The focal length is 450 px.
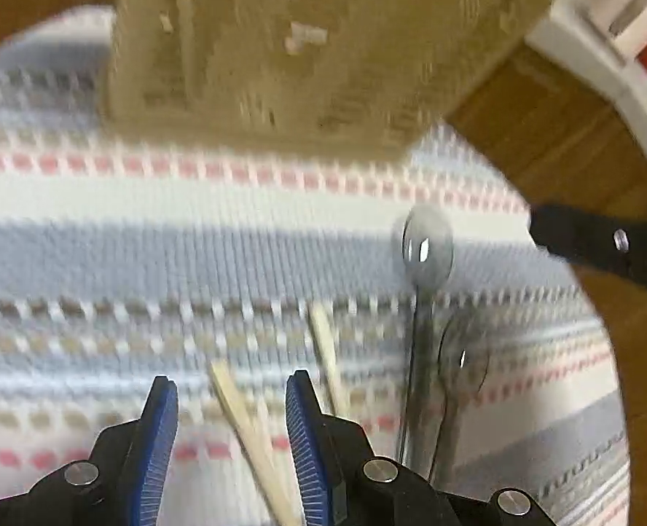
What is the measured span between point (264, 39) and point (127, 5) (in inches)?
2.18

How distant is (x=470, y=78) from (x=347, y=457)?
202mm

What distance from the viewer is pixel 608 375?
318 mm

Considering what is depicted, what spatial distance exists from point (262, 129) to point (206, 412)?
135 millimetres

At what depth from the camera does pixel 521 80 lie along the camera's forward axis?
0.559 m

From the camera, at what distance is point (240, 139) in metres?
0.215

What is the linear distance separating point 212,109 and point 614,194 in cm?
79.8

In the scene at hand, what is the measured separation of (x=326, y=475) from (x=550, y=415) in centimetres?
23.8

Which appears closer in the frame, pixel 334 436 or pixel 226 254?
pixel 334 436

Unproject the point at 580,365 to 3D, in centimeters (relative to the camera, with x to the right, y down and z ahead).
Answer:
(19.9, 7.3, 29.6)

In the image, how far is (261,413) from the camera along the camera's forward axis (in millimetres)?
169

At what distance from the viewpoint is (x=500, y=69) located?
1.716ft

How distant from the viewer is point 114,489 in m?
0.066

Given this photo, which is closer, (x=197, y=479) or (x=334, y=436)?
(x=334, y=436)

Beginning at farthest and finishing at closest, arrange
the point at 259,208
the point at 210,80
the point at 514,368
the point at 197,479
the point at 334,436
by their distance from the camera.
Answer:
the point at 514,368
the point at 259,208
the point at 210,80
the point at 197,479
the point at 334,436

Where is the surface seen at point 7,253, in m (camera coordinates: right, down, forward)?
(-0.122, -0.005, 0.144)

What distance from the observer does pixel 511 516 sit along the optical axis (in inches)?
2.67

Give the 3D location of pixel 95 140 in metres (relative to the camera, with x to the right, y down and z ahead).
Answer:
(-0.104, -0.059, 0.184)

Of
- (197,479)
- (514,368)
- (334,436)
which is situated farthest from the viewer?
(514,368)

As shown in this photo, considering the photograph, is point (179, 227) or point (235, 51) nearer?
point (235, 51)

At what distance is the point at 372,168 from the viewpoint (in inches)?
10.35

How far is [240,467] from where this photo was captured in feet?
0.510

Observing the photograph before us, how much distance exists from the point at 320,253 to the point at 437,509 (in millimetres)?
156
